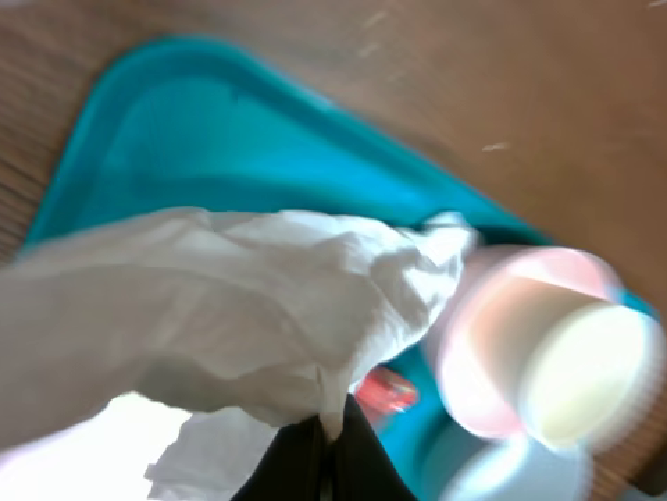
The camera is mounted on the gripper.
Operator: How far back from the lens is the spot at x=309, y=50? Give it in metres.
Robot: 0.216
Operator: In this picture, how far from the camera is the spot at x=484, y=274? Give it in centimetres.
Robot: 24.3
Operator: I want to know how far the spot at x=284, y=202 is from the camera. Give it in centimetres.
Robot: 23.3
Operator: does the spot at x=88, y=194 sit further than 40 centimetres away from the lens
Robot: No.
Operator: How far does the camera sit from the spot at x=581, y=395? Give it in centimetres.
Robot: 21.8
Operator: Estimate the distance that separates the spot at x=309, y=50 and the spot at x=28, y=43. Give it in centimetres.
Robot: 11.8
